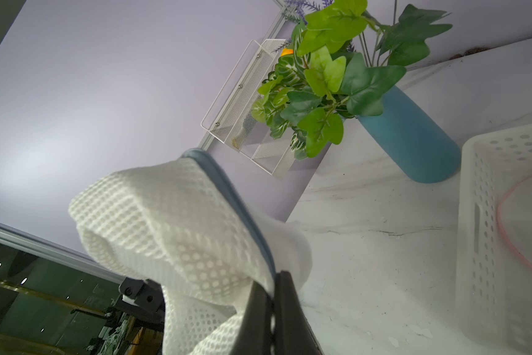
> Would tapping the blue vase from the right move it closer to the middle of the image?
(A) no (B) yes
B
> Would the blue vase survive a crop that discards everything to the right of the gripper?
(A) no (B) yes
A
